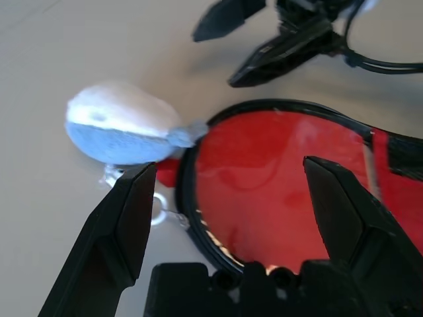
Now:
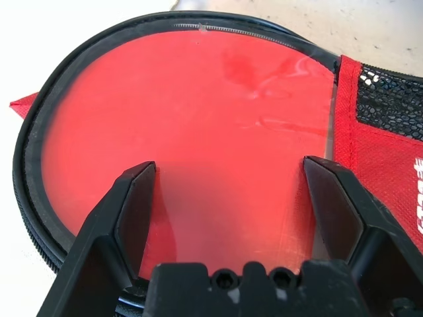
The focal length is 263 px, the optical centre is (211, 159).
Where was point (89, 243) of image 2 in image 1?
on the gripper
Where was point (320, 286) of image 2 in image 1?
on the gripper
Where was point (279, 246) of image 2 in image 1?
hidden
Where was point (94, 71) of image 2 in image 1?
[212, 160]
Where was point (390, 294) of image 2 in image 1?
on the gripper
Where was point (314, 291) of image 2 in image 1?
on the gripper
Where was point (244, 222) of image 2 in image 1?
hidden
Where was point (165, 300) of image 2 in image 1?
on the gripper
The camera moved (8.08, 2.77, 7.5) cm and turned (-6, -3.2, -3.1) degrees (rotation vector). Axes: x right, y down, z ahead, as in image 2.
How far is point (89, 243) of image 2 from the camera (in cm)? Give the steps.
Same point in image 1: it moves with the camera, so can't triangulate
Depth by eye ≈ 7.3 cm
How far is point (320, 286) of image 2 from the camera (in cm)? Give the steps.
Same point in image 1: it moves with the camera, so can't triangulate
Depth by eye ≈ 5.8 cm
